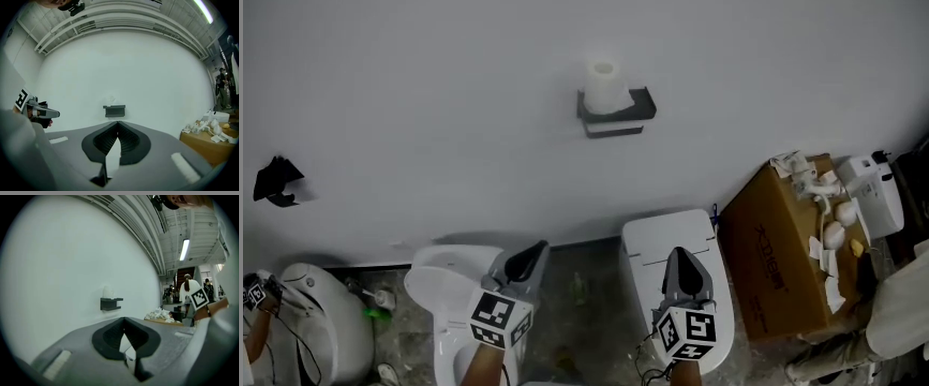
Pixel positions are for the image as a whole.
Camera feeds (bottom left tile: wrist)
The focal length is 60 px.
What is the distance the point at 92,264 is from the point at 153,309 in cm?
214.1

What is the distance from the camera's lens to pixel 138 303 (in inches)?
37.80

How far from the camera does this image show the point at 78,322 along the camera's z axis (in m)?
0.317

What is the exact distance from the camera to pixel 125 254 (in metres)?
0.780

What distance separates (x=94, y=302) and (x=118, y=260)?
568mm

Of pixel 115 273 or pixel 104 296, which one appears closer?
pixel 104 296

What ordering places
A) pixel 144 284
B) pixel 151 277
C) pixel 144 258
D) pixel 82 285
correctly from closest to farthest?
pixel 82 285, pixel 144 284, pixel 144 258, pixel 151 277

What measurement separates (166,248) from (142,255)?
1620 millimetres

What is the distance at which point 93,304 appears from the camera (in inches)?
16.30

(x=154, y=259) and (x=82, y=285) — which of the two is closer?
(x=82, y=285)

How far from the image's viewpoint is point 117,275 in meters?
0.626

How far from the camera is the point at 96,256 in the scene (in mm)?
439

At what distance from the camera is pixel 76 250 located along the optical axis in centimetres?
30.3

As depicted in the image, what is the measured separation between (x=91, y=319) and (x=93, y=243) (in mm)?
673

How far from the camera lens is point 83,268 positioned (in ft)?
1.179

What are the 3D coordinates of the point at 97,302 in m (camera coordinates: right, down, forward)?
(-0.192, 0.106, 0.439)

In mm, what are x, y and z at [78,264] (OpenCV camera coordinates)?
(-307, -185, 336)
